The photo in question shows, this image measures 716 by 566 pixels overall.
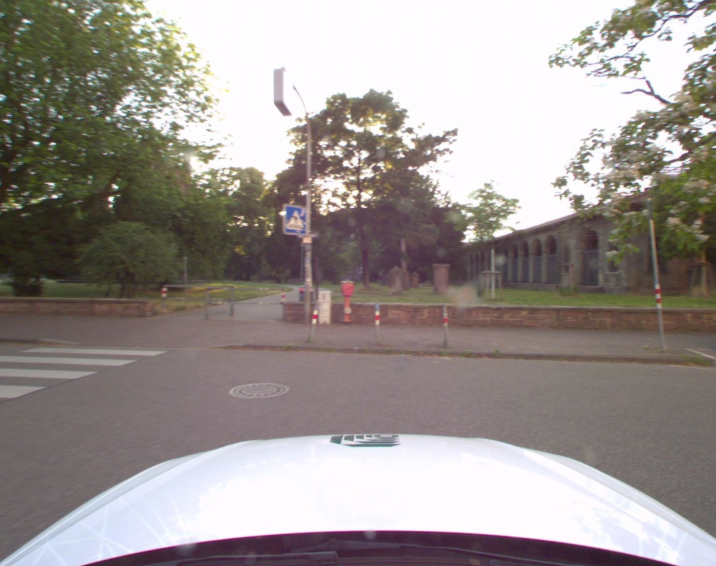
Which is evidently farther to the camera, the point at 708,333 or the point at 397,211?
the point at 397,211

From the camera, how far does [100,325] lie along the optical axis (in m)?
12.0

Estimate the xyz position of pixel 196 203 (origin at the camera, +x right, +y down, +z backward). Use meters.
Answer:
(-9.59, -4.64, -24.94)

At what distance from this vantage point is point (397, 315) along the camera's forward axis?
40.4 ft

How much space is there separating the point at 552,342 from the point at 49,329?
12.9m

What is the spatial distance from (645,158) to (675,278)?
20.5 meters

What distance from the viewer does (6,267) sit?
52.0 feet

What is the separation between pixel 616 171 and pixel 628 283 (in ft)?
59.8

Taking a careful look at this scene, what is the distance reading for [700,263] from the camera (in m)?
20.8

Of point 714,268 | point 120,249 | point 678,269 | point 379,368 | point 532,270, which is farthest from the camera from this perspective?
point 532,270

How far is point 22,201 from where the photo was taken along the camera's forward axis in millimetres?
19574

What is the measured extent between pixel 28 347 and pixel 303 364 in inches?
271

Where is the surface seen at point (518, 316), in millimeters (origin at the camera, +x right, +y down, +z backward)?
(4507, 929, -11873)

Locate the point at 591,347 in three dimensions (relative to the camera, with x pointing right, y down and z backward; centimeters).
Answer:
(519, 140, -936)

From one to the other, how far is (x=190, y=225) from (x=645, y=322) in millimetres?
21718

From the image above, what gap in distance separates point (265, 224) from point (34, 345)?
68.9m

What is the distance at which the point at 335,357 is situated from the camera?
27.6 ft

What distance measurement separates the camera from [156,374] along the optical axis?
6.77 meters

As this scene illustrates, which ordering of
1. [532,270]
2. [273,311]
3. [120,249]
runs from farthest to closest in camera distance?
[532,270], [273,311], [120,249]

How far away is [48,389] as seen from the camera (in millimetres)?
5891

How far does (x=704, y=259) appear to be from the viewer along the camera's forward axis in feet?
67.7

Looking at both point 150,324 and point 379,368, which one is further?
point 150,324

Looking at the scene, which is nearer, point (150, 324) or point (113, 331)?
point (113, 331)
